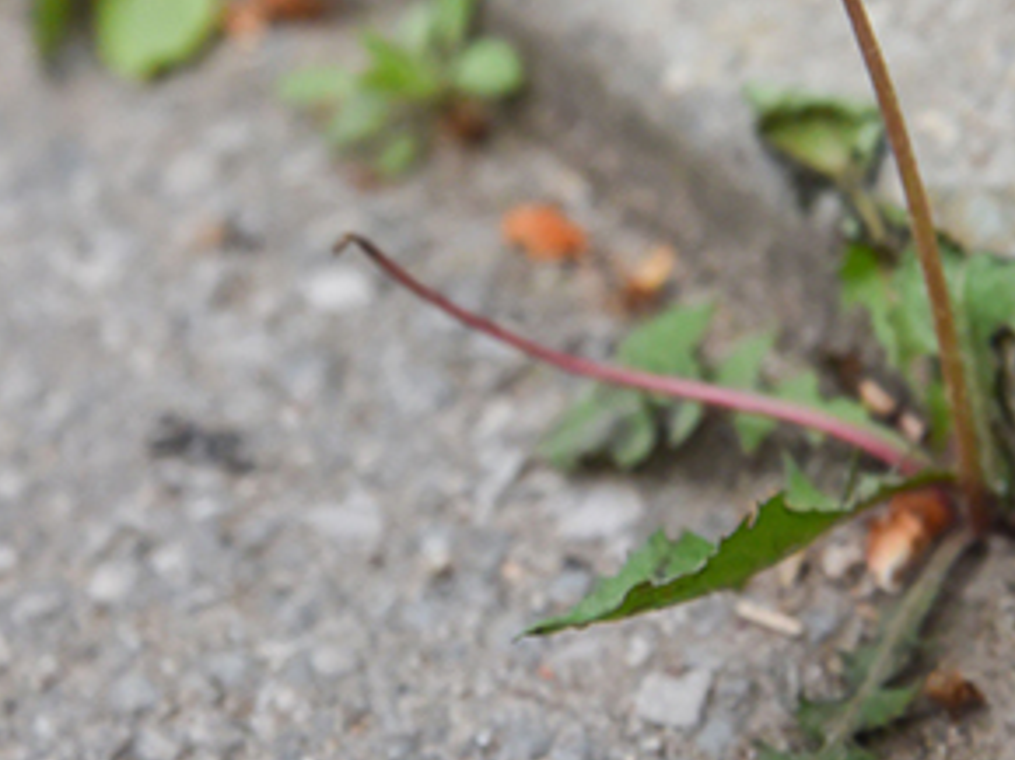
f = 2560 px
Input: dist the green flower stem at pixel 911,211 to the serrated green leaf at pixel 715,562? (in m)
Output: They're about 0.041 meters apart.
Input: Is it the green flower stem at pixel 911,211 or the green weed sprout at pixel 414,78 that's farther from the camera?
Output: I think the green weed sprout.
